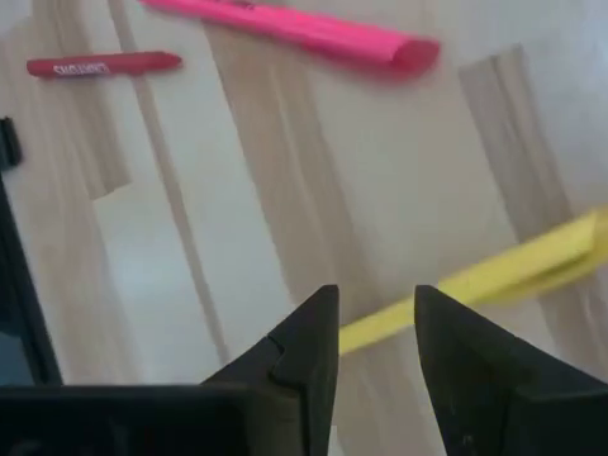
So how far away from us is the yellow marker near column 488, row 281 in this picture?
5.3 inches
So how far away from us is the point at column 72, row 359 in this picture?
8.7 inches
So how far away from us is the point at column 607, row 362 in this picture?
5.0 inches
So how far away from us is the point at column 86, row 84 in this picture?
8.2 inches
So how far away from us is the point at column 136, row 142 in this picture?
7.8 inches
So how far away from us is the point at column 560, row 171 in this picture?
5.2 inches
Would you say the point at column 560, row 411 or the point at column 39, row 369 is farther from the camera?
The point at column 39, row 369
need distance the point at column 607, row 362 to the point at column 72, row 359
9.4 inches
